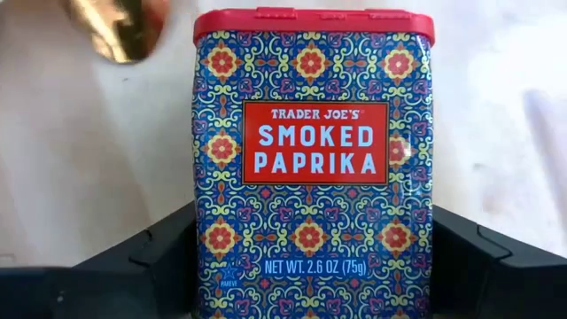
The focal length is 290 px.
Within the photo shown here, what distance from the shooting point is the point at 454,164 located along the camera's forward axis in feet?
0.445

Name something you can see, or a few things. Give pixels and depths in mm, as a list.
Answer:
- smoked paprika tin (312, 168): 74 mm

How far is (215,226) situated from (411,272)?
0.051 m

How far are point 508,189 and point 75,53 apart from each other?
7.96 inches

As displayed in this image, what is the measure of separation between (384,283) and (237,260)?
0.037 meters

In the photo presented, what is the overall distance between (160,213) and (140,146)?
2.9 cm

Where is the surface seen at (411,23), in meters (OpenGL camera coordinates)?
(0.033, 0.034, -0.073)

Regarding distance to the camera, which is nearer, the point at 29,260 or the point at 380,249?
the point at 380,249

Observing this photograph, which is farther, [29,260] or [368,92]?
[29,260]

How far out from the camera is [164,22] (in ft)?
0.392

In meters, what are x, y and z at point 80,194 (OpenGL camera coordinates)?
(-0.081, -0.015, -0.115)

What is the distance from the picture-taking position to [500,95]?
0.139 metres

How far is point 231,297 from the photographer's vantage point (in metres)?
0.072

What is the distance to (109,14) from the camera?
116mm

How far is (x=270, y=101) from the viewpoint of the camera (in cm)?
7.4

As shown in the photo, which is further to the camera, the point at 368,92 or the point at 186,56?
the point at 186,56

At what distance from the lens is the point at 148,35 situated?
0.118 meters

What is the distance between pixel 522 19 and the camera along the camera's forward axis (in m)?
0.141
